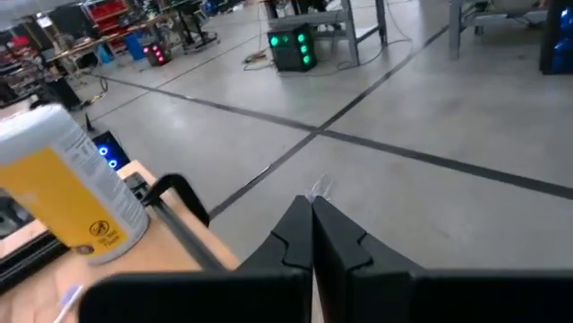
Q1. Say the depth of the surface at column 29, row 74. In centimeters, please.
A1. The surface at column 29, row 74 is at a depth of 425.4 centimeters.

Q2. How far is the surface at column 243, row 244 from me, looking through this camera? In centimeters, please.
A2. The surface at column 243, row 244 has a depth from the camera of 152.0 centimeters.

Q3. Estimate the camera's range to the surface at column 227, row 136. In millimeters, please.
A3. Relative to the camera, the surface at column 227, row 136 sits at a depth of 2550 millimeters.

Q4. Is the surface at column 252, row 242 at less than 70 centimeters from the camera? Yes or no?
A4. No

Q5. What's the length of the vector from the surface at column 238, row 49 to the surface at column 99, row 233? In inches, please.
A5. The surface at column 99, row 233 lies at a distance from the surface at column 238, row 49 of about 195.6 inches.

